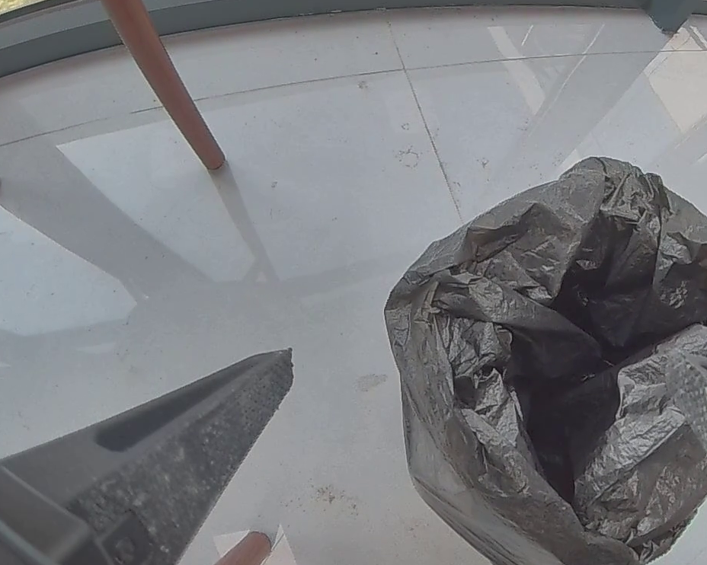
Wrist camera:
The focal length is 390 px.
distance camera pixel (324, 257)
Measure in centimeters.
45.5 centimeters.

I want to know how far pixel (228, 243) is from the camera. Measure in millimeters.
457 millimeters.

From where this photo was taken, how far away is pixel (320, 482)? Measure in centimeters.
40.6 centimeters.

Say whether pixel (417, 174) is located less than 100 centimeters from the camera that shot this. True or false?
True.

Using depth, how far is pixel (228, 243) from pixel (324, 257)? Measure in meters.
0.109 meters.

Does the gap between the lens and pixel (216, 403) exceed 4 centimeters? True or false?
True.

